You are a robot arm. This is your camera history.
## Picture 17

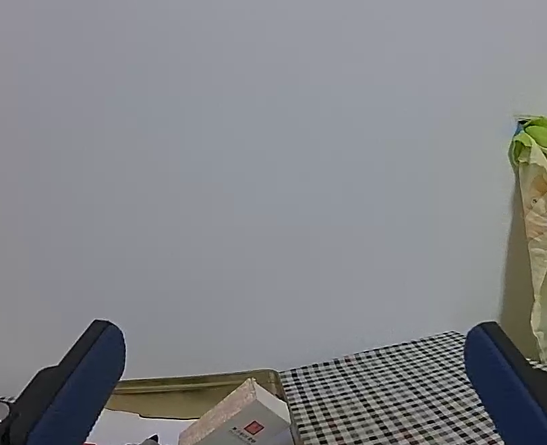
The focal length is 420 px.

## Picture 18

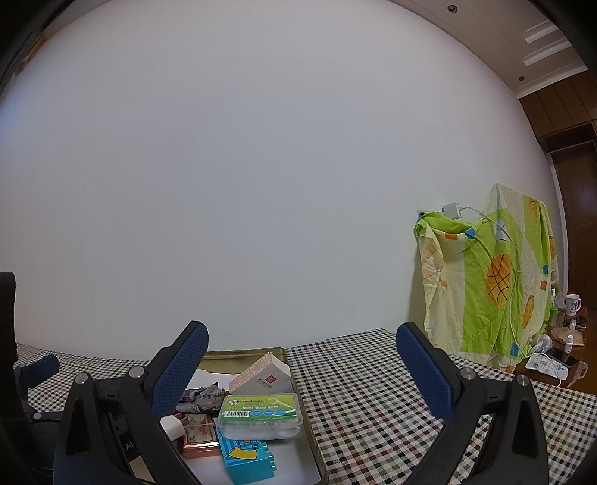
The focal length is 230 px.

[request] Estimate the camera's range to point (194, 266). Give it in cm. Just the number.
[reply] 41.4
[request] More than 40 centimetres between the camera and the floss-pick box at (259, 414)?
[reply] no
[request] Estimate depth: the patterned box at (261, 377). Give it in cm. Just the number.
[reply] 25.0
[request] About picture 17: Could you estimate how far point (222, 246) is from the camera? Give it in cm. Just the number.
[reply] 45.7
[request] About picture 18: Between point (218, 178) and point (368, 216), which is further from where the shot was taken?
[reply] point (368, 216)
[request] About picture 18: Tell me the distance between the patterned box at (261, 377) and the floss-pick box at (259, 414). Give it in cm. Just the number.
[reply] 8.8
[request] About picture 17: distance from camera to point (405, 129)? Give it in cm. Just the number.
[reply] 49.4
